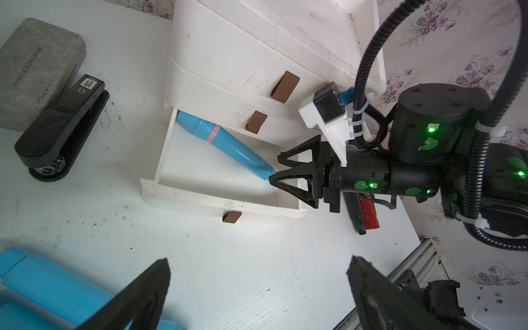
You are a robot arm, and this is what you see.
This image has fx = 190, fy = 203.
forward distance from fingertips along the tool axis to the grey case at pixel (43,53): 23.5 centimetres
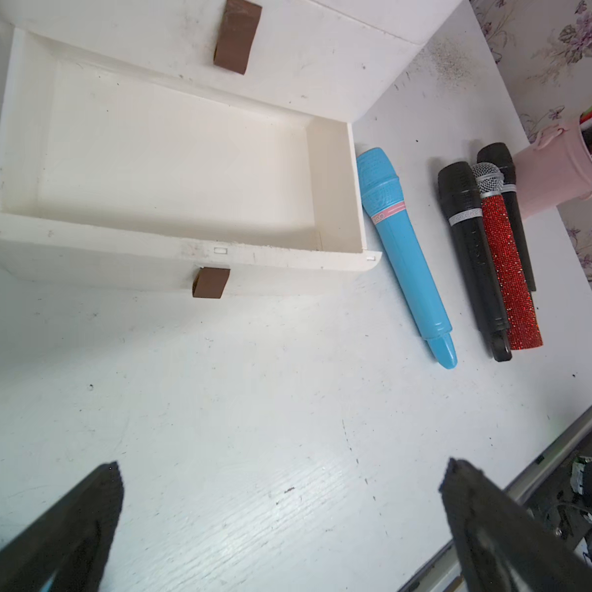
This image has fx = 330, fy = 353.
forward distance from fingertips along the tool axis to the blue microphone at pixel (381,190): 28.7 centimetres
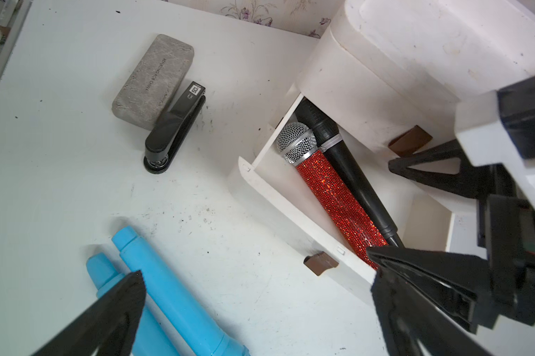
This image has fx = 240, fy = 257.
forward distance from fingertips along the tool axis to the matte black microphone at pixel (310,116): 23.6 centimetres
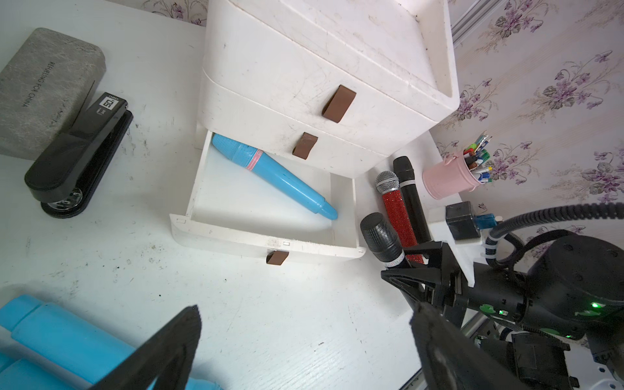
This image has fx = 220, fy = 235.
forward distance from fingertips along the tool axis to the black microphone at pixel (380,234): 18.7 centimetres
